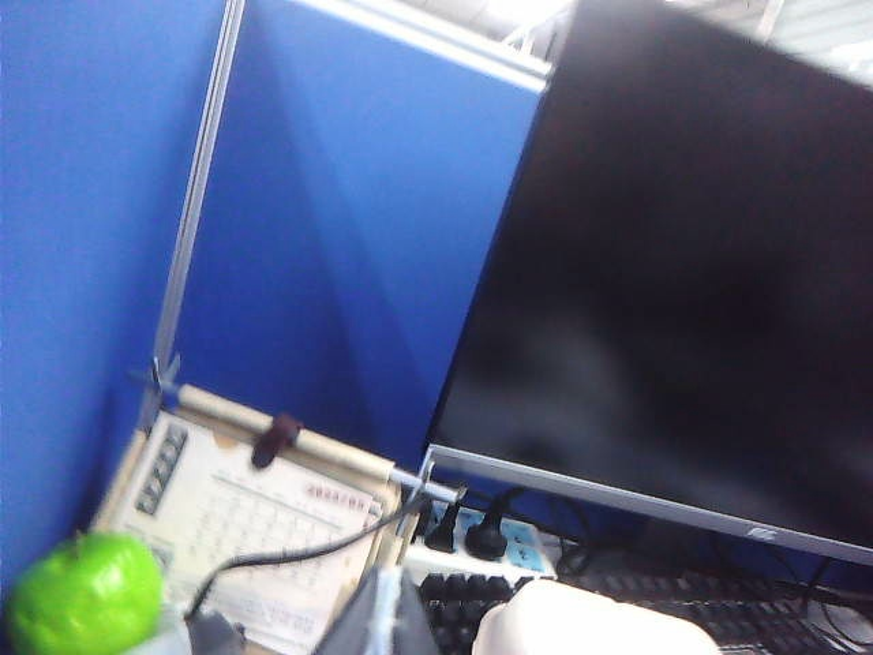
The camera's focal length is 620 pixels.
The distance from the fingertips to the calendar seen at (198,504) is 37.1 cm.
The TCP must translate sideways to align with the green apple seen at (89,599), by 18.9 cm to the left.
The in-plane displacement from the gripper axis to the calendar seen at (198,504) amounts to 16.2 cm to the left and 22.8 cm down.
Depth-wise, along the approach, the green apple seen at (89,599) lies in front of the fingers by 16.0 cm.
